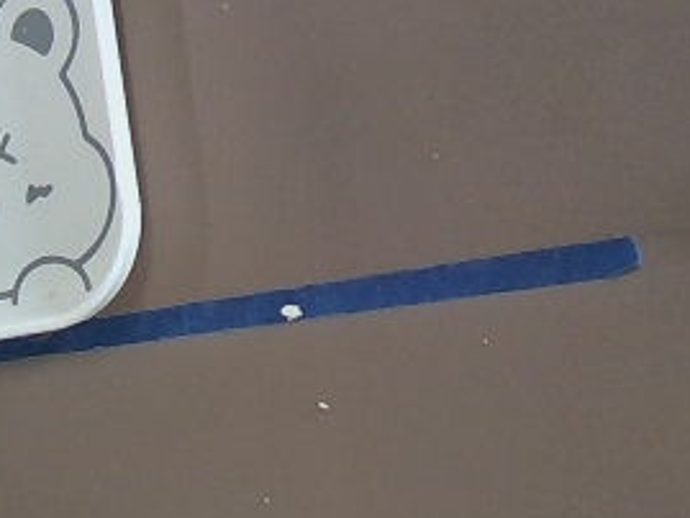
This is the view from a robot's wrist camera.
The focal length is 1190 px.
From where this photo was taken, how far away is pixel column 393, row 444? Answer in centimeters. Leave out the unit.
32.6

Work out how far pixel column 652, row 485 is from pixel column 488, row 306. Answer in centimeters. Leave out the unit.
6.2

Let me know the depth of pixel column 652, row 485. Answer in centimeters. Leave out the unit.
29.3

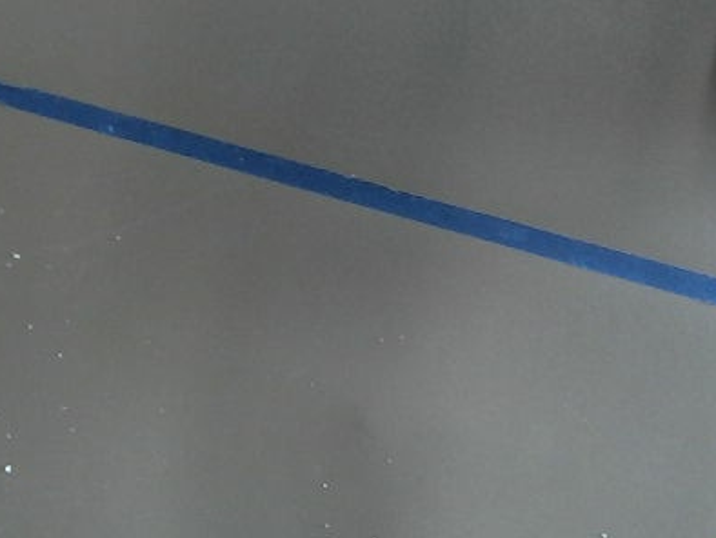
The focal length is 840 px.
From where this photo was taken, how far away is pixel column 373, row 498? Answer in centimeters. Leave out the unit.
33.7

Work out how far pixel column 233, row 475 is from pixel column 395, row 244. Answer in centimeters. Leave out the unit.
11.6

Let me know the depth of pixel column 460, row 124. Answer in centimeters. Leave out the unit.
33.2

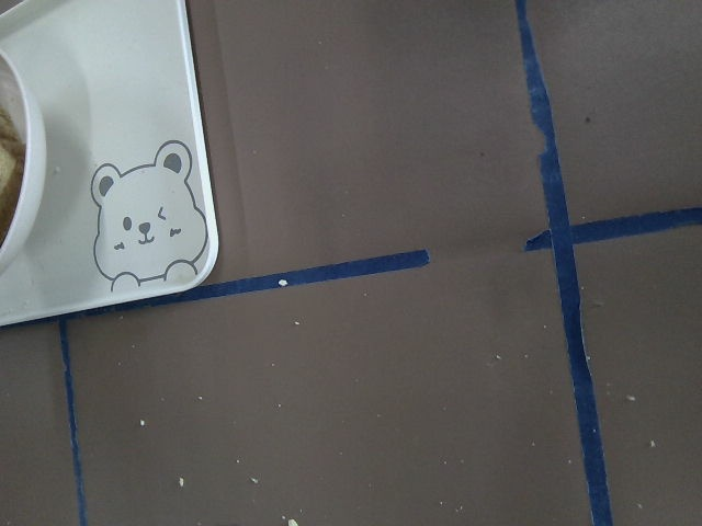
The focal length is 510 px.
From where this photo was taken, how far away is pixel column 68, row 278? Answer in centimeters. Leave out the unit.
42.2

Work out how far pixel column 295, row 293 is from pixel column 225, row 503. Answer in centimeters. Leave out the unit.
16.1

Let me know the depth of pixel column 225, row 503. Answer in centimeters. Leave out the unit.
35.8

